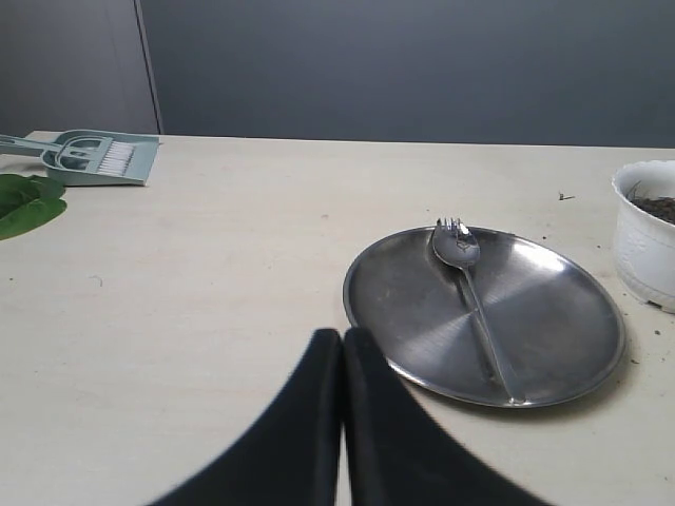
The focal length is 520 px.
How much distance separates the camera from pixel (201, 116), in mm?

Approximately 1049 mm.

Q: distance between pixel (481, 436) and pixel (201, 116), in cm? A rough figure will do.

I'd say 89 cm.

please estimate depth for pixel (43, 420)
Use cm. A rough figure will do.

Estimated at 32 cm.

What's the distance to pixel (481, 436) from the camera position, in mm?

Pixel (481, 436) sits about 313 mm away.

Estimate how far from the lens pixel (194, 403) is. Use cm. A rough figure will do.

Somewhere near 33 cm.

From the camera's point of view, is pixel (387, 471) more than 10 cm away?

No.

